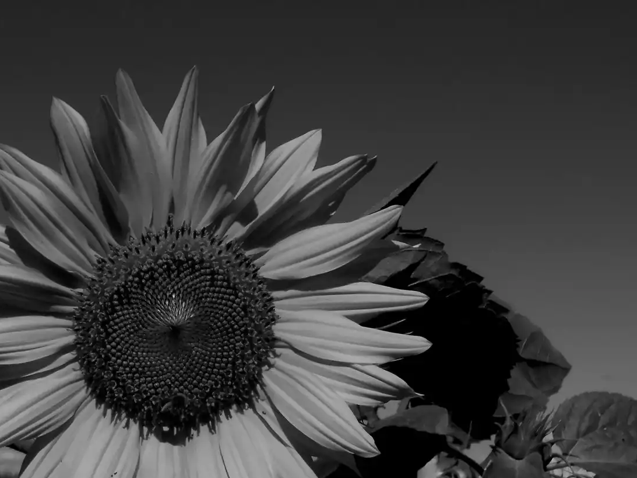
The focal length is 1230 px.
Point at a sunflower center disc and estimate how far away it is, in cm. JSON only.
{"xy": [174, 330], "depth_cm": 50.9}
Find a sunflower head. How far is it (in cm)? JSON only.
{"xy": [171, 325], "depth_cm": 50.9}
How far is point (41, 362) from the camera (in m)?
0.491
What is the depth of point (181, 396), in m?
0.497
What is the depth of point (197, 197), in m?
0.478
